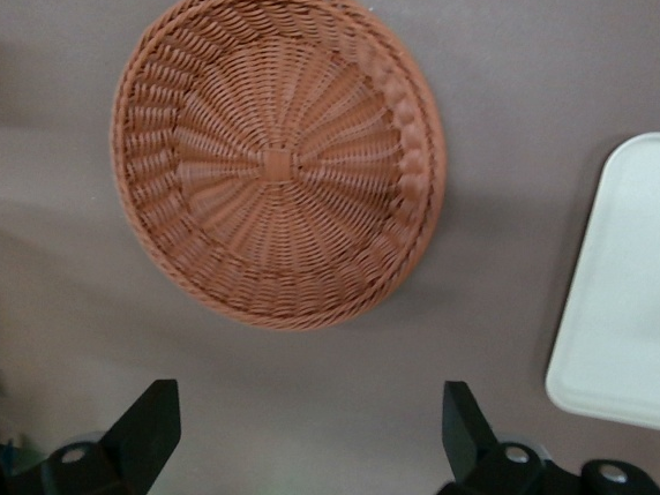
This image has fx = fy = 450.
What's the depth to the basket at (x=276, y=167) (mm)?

about 417 millimetres

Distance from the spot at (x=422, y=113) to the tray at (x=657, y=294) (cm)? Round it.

about 27 centimetres

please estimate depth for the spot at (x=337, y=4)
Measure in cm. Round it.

about 32 centimetres

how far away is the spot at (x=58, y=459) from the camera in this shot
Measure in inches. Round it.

about 4 inches

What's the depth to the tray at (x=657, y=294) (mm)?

about 383 millimetres

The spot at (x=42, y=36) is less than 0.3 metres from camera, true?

nope

